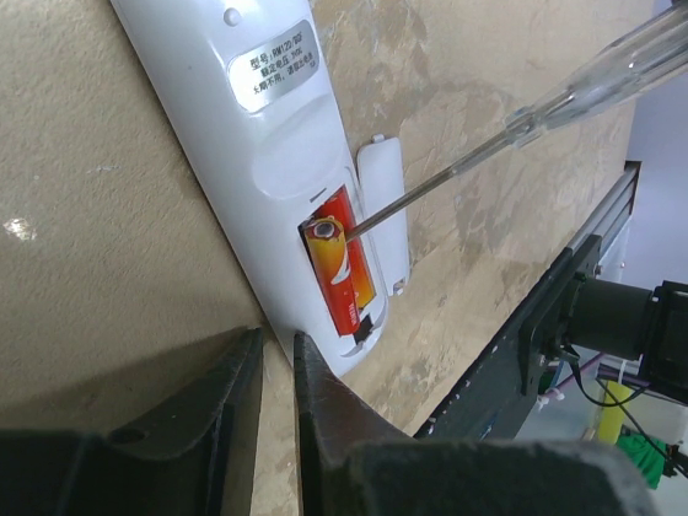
**in the image, relative to the screwdriver at column 645, row 58, is the thin shaft at column 372, row 224 left or right?**
left

**Is 6 cm forward too short, in the sense that the gripper's fingertips would stop short of the thin shaft at column 372, row 224? Return a boolean.**
False

**Regarding the picture, is the screwdriver at column 645, row 58 down or up from the thin shaft at column 372, row 224?**
up

